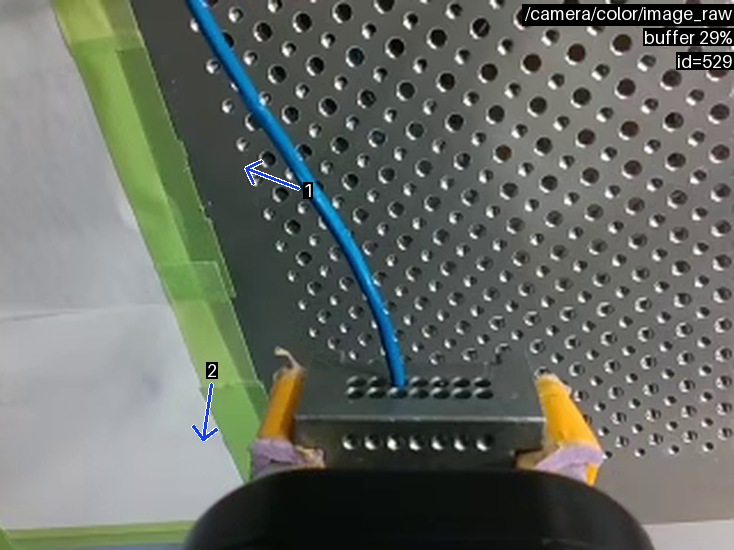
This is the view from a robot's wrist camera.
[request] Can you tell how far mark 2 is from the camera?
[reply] Somewhere near 0.487 m.
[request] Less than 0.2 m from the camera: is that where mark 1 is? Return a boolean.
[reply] False
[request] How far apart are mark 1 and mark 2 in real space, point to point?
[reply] Roughly 0.212 m in a straight line.
